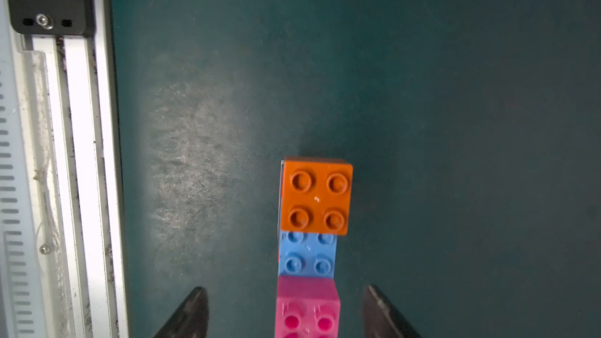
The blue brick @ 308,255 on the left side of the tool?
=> Nope.
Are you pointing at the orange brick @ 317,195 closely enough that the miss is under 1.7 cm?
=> Nope.
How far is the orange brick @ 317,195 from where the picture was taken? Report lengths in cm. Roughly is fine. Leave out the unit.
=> 11
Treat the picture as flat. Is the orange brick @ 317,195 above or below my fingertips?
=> Above.
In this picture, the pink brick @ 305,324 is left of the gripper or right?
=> right
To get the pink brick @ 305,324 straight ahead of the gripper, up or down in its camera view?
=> down
